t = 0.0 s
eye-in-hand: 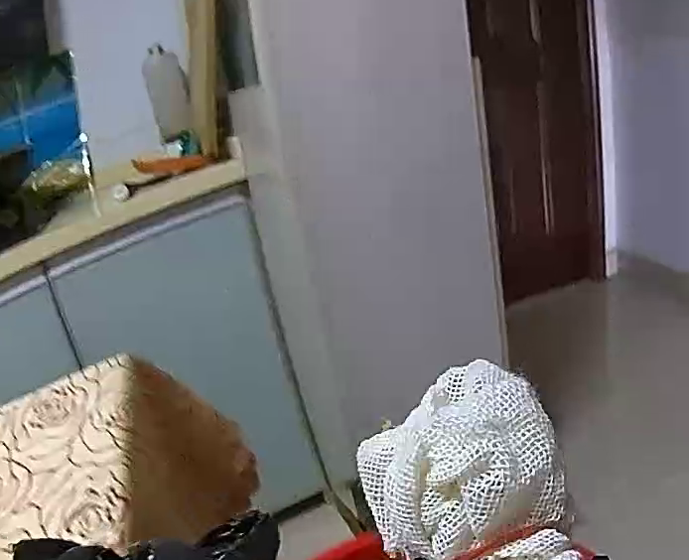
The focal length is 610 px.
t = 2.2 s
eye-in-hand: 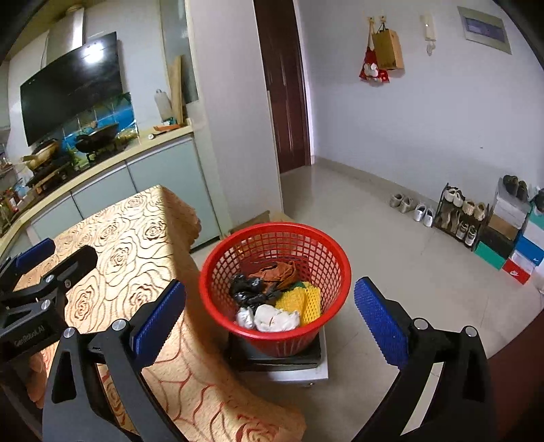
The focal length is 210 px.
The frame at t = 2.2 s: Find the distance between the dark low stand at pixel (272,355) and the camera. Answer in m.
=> 0.32
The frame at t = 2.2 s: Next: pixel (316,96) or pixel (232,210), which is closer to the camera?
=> pixel (232,210)
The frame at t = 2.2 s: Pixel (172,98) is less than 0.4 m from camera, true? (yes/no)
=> no
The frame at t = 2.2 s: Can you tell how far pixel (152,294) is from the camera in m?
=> 0.25
